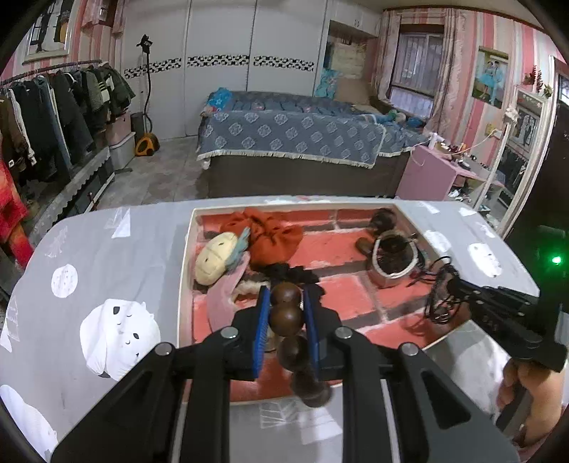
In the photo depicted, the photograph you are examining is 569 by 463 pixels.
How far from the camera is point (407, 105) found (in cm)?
248.7

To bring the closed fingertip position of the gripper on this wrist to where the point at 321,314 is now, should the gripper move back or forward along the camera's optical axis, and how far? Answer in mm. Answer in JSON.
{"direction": "back", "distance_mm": 39}

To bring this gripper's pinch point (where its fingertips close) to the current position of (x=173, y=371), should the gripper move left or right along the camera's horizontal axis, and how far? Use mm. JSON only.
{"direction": "left", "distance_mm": 38}

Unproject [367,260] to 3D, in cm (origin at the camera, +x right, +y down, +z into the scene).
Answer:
(11.4, 3.7, 28.9)

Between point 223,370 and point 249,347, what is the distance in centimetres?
1.7

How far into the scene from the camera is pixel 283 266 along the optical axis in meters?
0.235

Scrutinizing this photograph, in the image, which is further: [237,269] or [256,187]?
[256,187]

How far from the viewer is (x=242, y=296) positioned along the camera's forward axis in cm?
21.8

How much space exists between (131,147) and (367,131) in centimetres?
274.1

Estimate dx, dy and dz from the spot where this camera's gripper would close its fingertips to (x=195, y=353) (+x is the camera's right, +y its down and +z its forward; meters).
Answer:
(-0.034, 0.010, -0.062)

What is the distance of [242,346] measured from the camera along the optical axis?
2.86 inches

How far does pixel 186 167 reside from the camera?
6.948 ft

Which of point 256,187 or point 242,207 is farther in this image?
point 256,187

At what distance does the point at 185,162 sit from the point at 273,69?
1.877 meters

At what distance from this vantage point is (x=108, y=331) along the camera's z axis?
15.9 centimetres

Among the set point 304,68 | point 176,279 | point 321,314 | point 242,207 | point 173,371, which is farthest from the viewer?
point 304,68

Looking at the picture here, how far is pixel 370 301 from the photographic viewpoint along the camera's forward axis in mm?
236

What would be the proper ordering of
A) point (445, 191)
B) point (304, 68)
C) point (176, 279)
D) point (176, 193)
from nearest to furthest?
point (176, 279) < point (445, 191) < point (176, 193) < point (304, 68)

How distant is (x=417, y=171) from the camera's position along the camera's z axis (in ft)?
5.270

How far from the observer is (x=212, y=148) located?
121.4cm

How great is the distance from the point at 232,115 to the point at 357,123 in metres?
0.875

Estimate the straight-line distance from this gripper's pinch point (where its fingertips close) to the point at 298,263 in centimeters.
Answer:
14.2

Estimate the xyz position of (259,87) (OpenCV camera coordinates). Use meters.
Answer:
(-0.375, -2.144, 2.685)

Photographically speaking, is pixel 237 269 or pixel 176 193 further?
pixel 176 193

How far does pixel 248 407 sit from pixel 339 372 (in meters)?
0.136

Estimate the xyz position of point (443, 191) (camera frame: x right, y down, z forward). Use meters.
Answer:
(1.268, -0.334, 1.388)

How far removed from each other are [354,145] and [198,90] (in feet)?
8.049
